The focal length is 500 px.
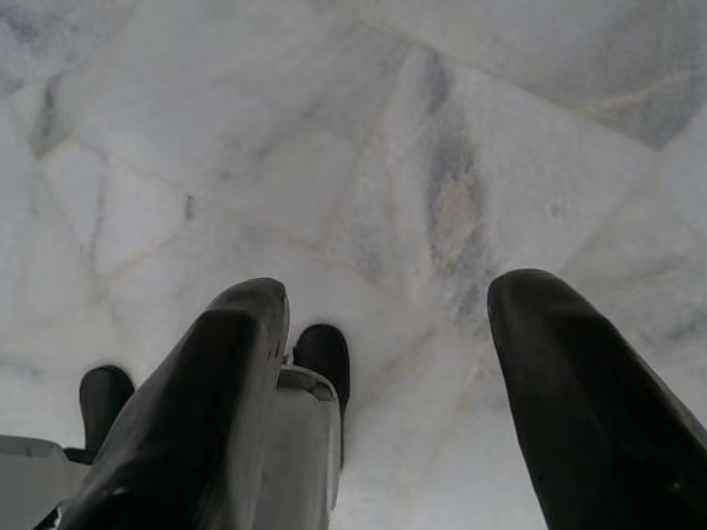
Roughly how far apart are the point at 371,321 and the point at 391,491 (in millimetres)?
212

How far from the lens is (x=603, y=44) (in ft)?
2.172

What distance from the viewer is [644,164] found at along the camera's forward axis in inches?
25.61

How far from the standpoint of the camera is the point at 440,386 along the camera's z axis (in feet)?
2.088

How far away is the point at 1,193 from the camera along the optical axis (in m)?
0.678

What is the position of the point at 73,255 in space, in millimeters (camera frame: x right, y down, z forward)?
(-379, -13, 667)

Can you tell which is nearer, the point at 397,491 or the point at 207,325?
the point at 207,325

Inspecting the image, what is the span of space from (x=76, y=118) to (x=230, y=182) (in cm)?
24.0

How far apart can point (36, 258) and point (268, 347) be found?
72.2 centimetres

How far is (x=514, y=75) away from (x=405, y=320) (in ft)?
1.176

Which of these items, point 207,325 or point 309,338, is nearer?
point 207,325

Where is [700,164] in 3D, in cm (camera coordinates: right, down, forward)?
(45.2, -13.2, 64.9)

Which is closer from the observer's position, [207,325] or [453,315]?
[207,325]

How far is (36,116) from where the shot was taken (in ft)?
2.246

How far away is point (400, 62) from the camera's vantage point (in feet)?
2.193

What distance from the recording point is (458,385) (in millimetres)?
636

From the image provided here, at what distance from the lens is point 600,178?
0.651 metres

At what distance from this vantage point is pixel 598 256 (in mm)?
644

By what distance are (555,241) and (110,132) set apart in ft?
2.026

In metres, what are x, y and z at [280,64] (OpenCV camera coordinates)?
(-0.100, -0.275, 0.674)

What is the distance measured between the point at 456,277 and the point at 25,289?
0.577 m
